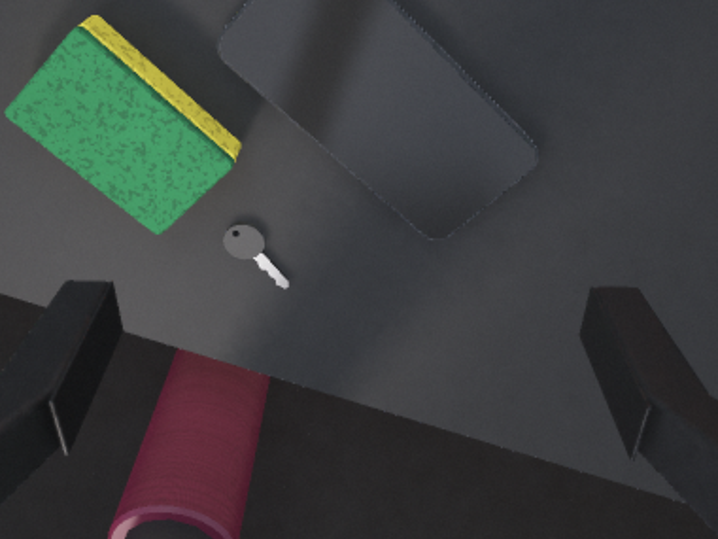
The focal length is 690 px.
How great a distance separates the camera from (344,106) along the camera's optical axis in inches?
12.66

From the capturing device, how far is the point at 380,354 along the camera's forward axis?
1.377ft

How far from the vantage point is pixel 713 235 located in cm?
36.7

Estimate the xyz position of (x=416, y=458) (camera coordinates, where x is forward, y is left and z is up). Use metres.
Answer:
(0.873, -0.071, -0.231)

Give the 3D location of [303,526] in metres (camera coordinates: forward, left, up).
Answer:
(0.739, 0.058, -0.264)

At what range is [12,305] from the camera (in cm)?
81.6

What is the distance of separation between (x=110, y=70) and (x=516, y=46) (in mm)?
183

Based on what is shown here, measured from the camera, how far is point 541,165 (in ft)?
1.134

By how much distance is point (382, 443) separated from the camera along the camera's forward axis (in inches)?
34.30

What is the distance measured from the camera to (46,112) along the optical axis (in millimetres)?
309

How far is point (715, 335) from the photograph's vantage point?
1.329 ft
